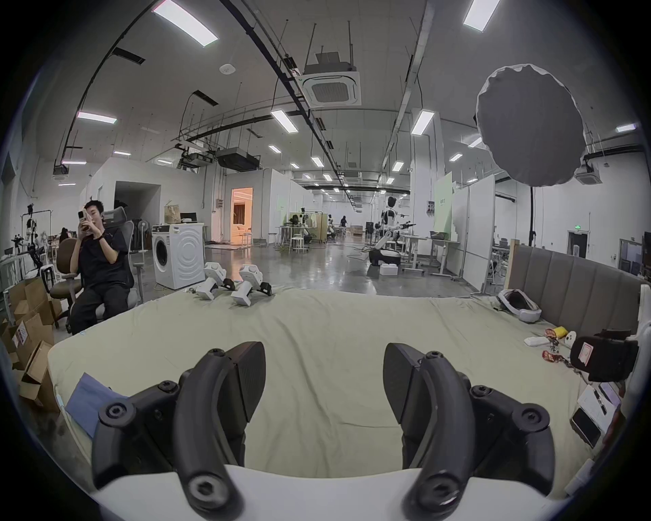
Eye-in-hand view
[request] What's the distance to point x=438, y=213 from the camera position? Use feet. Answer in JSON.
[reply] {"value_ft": 12.6}
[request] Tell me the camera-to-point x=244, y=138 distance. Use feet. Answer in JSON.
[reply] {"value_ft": 19.2}
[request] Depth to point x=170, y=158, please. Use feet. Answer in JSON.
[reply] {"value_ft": 16.1}
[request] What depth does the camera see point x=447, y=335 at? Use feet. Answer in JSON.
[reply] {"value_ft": 1.9}
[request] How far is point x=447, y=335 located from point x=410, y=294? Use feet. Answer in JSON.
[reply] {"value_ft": 7.0}
